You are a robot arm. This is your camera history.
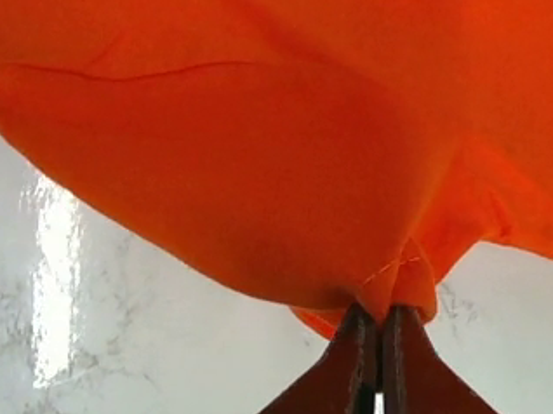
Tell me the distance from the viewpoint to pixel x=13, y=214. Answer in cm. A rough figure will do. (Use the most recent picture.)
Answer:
roughly 30 centimetres
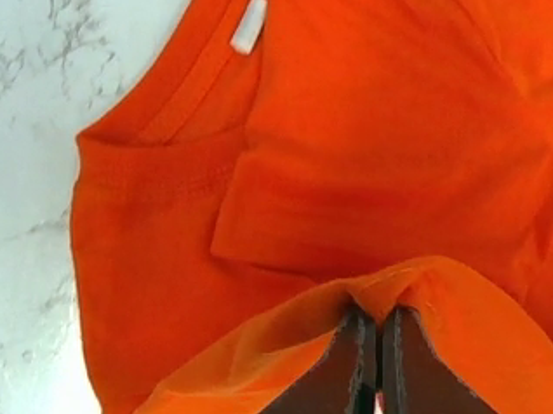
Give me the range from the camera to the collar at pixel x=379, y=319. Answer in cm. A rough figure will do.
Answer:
roughly 13 centimetres
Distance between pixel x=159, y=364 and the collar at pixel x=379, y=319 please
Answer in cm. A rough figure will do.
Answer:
roughly 20 centimetres
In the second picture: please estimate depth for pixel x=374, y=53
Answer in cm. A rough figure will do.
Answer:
roughly 33 centimetres
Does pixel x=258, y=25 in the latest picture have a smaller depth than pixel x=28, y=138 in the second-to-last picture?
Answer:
no
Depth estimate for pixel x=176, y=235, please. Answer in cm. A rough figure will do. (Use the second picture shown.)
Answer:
roughly 32 centimetres
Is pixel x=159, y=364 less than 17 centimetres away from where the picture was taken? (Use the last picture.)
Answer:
no
